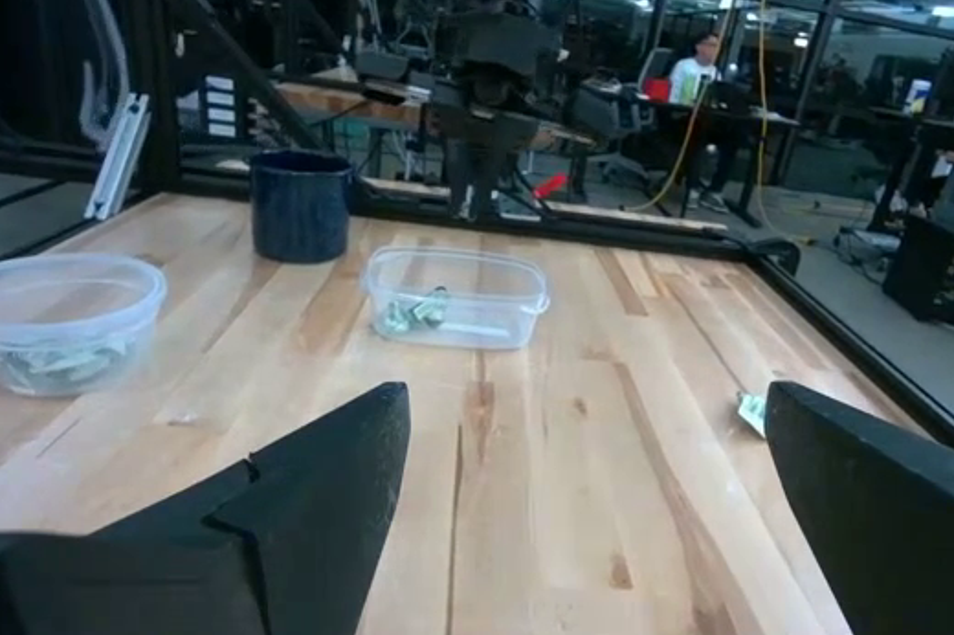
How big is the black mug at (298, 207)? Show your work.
Real size ≈ 8.6 cm
Endpoints: (252, 207), (349, 207)
Apparent size = 349 - 252 = 97 px
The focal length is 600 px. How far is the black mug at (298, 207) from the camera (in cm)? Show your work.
Distance from the camera = focal length × real size / apparent size = 600 × 8.6 / 97 = 53.2 cm
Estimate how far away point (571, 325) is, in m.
0.538
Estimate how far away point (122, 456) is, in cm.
31.0
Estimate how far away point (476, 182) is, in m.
0.452
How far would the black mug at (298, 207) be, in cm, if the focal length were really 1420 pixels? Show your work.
Distance from the camera = focal length × real size / apparent size = 1420 × 8.6 / 97 = 125.9 cm
